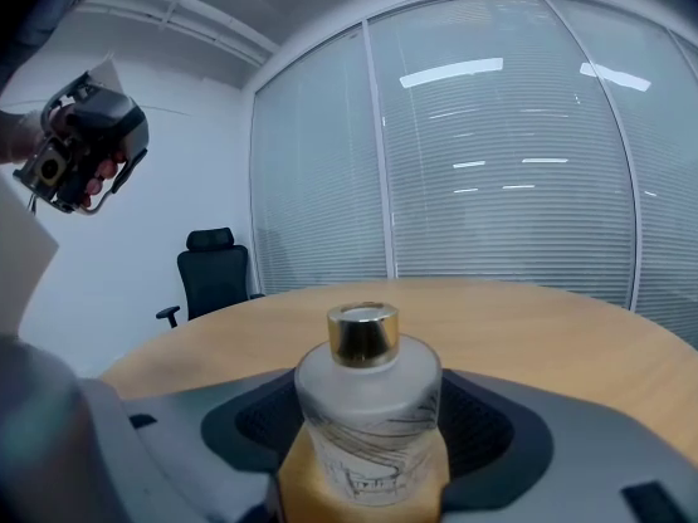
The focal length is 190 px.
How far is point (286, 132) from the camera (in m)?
1.017
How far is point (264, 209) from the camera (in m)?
1.200
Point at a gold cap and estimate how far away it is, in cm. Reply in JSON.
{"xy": [364, 333], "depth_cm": 6.8}
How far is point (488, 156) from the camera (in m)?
0.591
